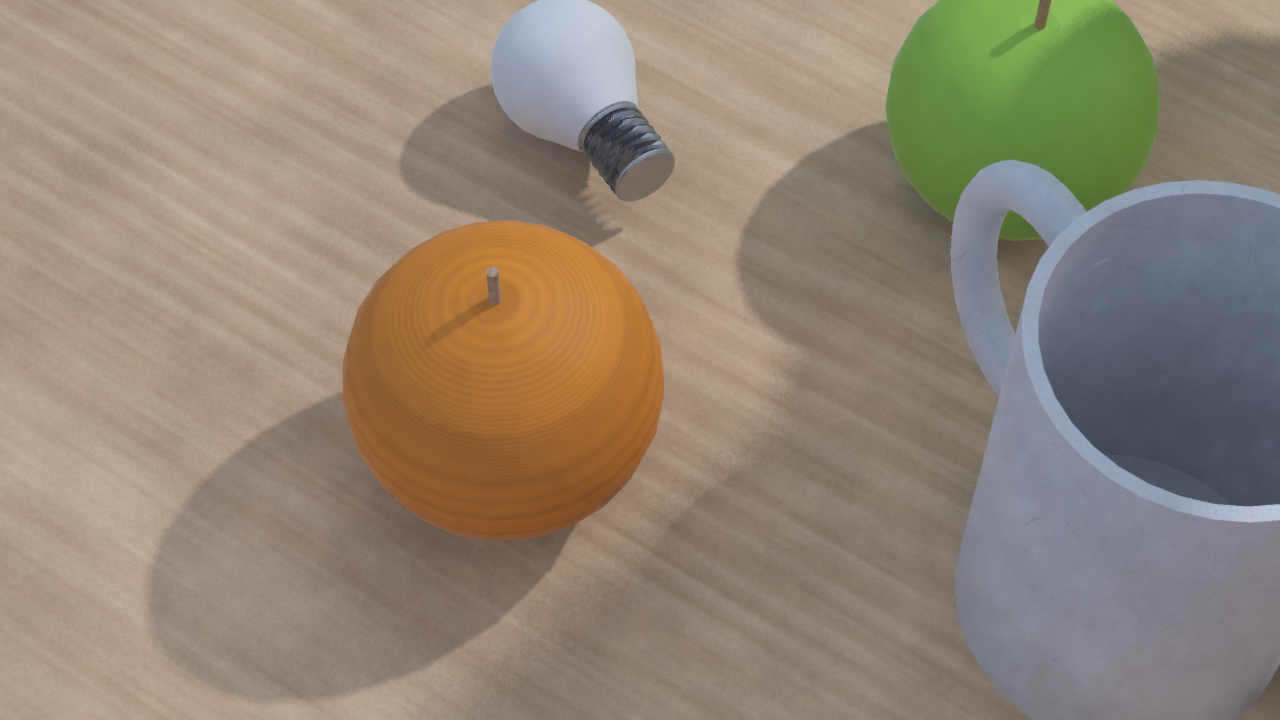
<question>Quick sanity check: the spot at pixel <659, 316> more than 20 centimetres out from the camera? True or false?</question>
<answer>True.</answer>
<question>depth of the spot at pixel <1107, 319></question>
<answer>45.6 centimetres.</answer>
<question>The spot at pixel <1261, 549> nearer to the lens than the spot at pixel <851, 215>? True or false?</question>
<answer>True.</answer>
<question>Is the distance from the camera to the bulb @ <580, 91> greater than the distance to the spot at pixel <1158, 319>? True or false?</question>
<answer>True.</answer>
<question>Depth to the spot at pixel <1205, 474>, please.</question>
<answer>50.0 centimetres.</answer>
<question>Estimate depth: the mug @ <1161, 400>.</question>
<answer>48.5 centimetres.</answer>
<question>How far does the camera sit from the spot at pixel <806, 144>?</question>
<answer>55.6 centimetres.</answer>
